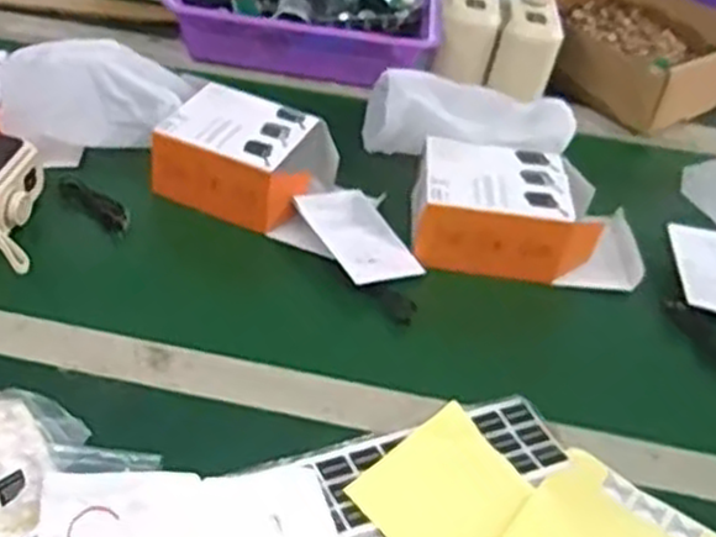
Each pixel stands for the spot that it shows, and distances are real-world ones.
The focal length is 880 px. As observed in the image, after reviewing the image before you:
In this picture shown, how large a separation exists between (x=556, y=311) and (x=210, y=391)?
29.4 centimetres

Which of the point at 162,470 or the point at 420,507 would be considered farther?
the point at 420,507

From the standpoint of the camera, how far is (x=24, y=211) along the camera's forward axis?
2.150ft

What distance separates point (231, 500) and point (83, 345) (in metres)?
0.171

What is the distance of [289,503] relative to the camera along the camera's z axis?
19.75 inches

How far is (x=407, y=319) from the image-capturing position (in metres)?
0.664

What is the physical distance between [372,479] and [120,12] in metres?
0.678

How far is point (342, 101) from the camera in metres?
0.881

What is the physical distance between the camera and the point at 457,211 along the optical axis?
0.690 metres

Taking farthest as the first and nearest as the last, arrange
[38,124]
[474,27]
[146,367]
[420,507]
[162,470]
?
1. [474,27]
2. [38,124]
3. [146,367]
4. [420,507]
5. [162,470]

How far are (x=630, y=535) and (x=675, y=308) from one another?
0.240 metres

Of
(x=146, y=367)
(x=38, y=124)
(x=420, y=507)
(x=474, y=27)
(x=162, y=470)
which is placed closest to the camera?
(x=162, y=470)

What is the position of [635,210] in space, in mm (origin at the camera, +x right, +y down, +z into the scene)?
(235, -50, 812)

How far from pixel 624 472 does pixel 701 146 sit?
1.559 ft

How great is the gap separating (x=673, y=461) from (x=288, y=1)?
1.826 feet

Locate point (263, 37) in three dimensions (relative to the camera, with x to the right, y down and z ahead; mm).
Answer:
(-98, -230, 876)

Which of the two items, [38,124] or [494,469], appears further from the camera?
[38,124]

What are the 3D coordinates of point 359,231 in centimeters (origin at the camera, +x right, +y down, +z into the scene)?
(-0.2, -3.0, 71.4)

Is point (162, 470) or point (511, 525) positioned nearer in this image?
point (162, 470)

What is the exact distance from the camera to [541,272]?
719mm

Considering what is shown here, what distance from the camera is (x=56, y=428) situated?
1.672ft

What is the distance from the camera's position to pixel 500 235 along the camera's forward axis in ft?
2.295

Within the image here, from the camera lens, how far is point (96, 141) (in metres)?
0.754
